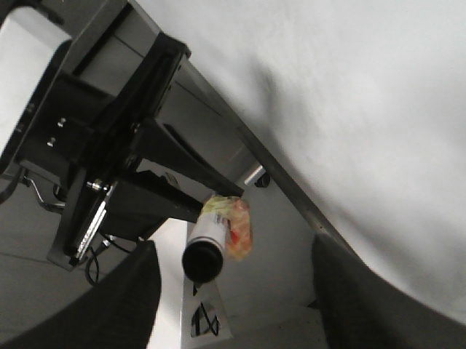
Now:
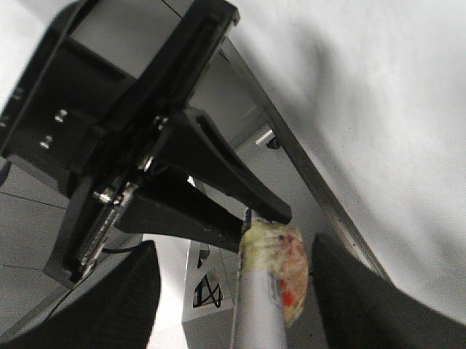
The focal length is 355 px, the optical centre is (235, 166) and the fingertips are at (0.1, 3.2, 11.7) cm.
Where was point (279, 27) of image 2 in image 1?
[236, 64]
